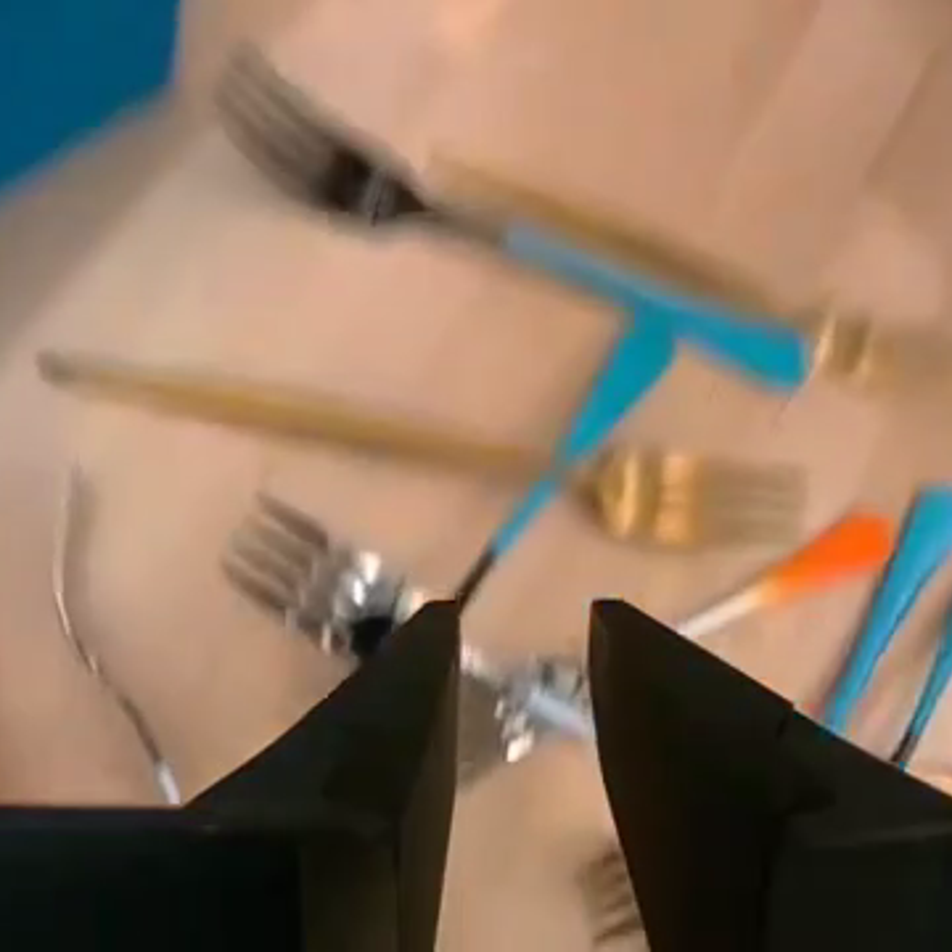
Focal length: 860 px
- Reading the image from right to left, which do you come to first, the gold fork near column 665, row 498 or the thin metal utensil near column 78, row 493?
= the gold fork
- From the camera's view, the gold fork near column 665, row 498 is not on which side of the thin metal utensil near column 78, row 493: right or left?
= left
